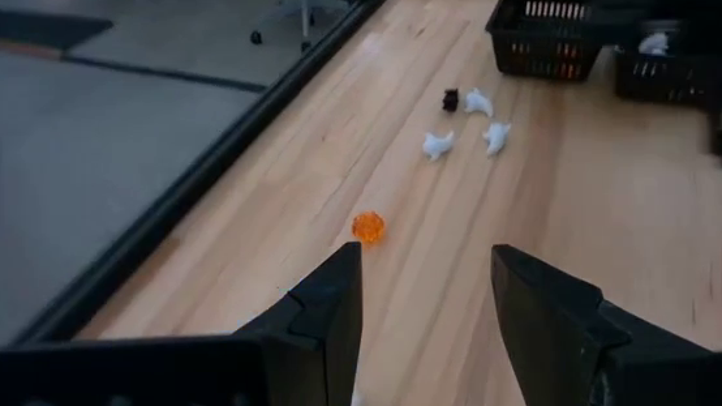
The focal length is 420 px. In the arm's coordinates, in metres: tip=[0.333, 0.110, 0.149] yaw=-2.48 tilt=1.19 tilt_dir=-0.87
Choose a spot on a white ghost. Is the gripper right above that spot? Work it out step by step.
White ghost: pixel (495, 135)
Spot straight below the gripper: below the picture
Gap right in the picture ≈ 0.052 m
Gap up in the picture ≈ 0.234 m
Picture right, in the arm's axes = (cos(yaw), sin(yaw)) = (cos(-2.48), sin(-2.48)) = (-0.789, -0.614)
Picture up, in the arm's axes = (-sin(yaw), cos(yaw)) = (0.614, -0.789)
Move = gap right × picture right + gap up × picture up = 0.052 × (-0.789, -0.614) + 0.234 × (0.614, -0.789) = (0.103, -0.217) m
New position = tip + move = (0.333, 0.110) + (0.103, -0.217) = (0.436, -0.107) m
Length of the move = √(0.103² + (-0.217)²) = 0.240 m
Lined up (within 0.02 m)? 0.240 ≥ 0.02, so no
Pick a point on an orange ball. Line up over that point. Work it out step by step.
Orange ball: pixel (368, 223)
Spot straight below the gripper: below the picture
Gap right in the picture ≈ -0.053 m
Gap up in the picture ≈ 0.145 m
Picture right, in the arm's axes = (cos(yaw), sin(yaw)) = (cos(-2.48), sin(-2.48)) = (-0.789, -0.614)
Picture up, in the arm's axes = (-sin(yaw), cos(yaw)) = (0.614, -0.789)
Move = gap right × picture right + gap up × picture up = -0.053 × (-0.789, -0.614) + 0.145 × (0.614, -0.789) = (0.131, -0.082) m
New position = tip + move = (0.333, 0.110) + (0.131, -0.082) = (0.464, 0.028) m
Length of the move = √(0.131² + (-0.082)²) = 0.155 m
Already lined up (within 0.02 m)? 0.155 ≥ 0.02, so no
